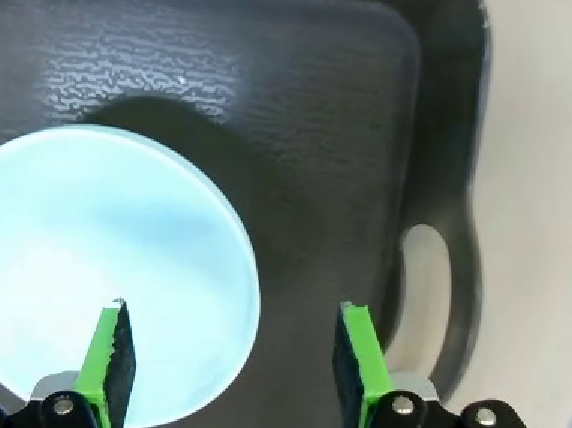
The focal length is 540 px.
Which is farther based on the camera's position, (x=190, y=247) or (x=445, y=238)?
(x=445, y=238)

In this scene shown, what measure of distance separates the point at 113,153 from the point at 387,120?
10.6 cm

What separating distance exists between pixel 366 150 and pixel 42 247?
126mm

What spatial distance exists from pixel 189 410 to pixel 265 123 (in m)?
0.110

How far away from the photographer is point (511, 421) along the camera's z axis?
10.2cm

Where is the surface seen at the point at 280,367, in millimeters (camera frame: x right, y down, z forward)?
(-2, 71, 245)

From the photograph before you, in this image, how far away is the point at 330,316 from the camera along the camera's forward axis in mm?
236

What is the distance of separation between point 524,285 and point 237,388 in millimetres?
144

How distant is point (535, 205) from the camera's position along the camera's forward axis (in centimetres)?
22.6

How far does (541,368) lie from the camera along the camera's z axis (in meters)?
0.258

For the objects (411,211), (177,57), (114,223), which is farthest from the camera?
(411,211)

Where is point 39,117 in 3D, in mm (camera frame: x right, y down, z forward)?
(-99, -39, 201)

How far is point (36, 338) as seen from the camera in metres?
0.183

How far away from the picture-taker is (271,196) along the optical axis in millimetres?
216

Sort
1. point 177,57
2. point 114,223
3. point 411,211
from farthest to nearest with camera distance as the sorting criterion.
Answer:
point 411,211, point 177,57, point 114,223

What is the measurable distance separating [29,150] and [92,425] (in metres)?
0.095

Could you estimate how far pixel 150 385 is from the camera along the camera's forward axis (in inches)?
7.33

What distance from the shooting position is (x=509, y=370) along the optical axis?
257 mm

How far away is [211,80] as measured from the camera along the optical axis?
19.9cm

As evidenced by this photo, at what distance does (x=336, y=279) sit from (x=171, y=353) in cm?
8.0

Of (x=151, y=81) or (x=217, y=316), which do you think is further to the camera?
(x=151, y=81)

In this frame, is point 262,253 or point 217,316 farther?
point 262,253

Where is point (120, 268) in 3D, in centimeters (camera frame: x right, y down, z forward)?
(-5.5, 1.9, 17.7)
